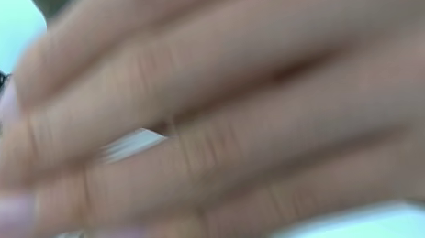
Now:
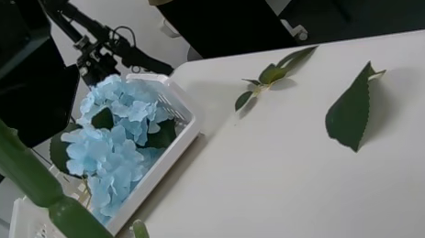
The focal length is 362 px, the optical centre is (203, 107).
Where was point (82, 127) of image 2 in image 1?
out of view
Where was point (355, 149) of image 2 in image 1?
out of view
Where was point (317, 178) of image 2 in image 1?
out of view
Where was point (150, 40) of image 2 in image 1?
hidden
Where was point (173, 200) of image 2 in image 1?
out of view
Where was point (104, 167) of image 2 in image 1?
out of view
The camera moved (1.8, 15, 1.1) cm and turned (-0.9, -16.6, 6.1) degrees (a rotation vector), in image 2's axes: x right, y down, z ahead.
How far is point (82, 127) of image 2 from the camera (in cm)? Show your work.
Same point in image 1: out of view, so can't triangulate
Depth by eye ≈ 62.2 cm
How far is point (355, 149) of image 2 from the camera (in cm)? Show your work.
Same point in image 1: out of view, so can't triangulate
Depth by eye ≈ 36.5 cm
